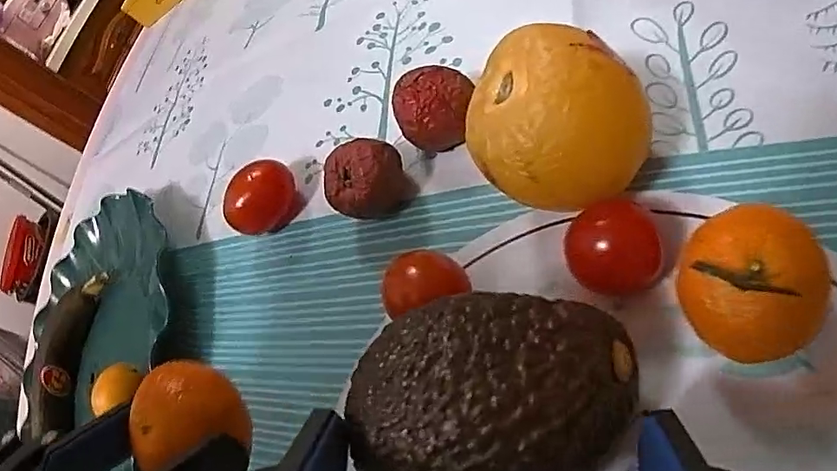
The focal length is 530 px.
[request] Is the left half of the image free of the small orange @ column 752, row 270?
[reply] Yes.
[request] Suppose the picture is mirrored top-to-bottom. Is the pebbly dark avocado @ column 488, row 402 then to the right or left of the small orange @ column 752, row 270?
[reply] Left.
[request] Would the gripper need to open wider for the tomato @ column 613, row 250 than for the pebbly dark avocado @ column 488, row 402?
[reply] No.
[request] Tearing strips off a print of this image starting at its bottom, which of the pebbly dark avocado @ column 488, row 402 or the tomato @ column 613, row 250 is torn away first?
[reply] The pebbly dark avocado.
